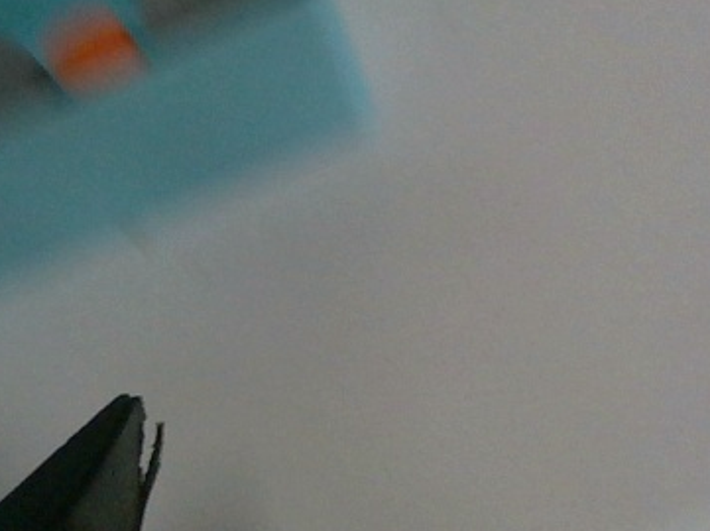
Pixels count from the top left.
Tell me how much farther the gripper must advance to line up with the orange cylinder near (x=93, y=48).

32.3 centimeters

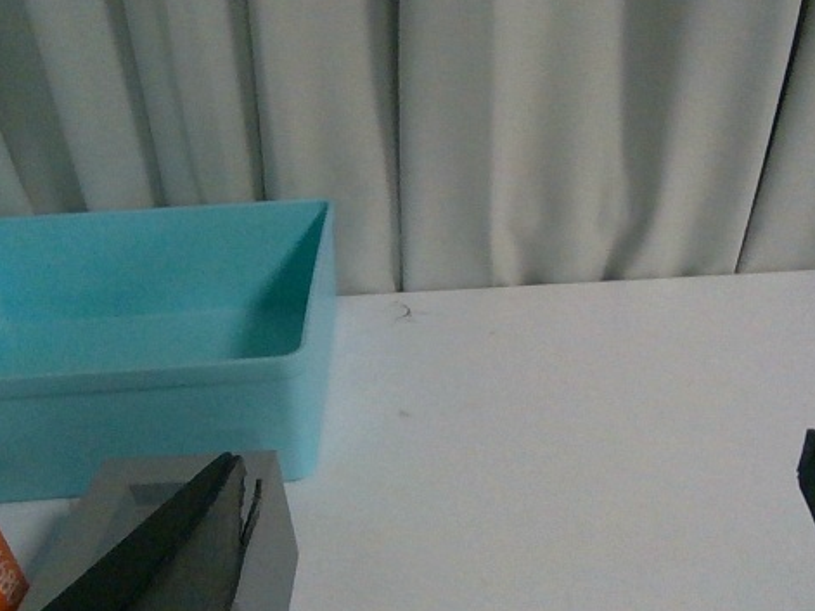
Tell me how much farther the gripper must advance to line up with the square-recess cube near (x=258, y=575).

14.2 centimeters

